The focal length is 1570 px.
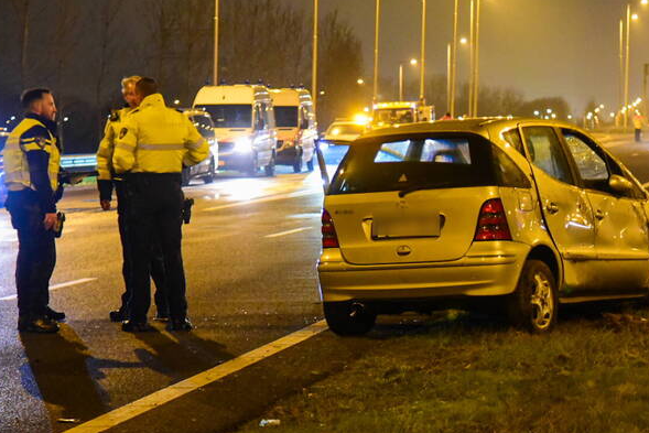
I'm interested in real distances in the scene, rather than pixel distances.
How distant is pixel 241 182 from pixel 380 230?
101ft

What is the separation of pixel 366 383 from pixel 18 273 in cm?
372

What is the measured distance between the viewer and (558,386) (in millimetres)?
8234

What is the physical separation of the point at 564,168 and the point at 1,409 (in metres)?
4.53

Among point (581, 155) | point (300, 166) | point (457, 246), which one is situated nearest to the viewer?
point (457, 246)

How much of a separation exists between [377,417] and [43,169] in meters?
4.63

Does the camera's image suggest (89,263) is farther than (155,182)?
Yes

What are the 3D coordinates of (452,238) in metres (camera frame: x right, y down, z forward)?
(0.83, 0.14, 10.14)

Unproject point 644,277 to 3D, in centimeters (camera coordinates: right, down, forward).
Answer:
(234, 44, 1138)

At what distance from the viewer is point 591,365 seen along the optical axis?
8937mm

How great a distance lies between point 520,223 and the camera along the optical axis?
33.3 ft

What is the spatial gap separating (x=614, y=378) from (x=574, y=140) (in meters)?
4.04

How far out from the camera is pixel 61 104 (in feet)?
211

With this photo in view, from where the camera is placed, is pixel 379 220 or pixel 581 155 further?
pixel 581 155

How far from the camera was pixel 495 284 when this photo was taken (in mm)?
10014

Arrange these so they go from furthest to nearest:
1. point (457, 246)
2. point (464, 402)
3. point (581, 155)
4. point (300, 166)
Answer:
point (300, 166), point (581, 155), point (457, 246), point (464, 402)

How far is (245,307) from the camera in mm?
12612

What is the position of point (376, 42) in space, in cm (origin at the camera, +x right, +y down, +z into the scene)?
(227, -764, 6861)

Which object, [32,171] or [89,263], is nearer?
[32,171]

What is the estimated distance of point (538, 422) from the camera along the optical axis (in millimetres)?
7172

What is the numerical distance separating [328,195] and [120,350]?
173 cm

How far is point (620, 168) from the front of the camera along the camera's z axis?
1173 cm

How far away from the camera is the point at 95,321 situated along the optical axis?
38.9 feet
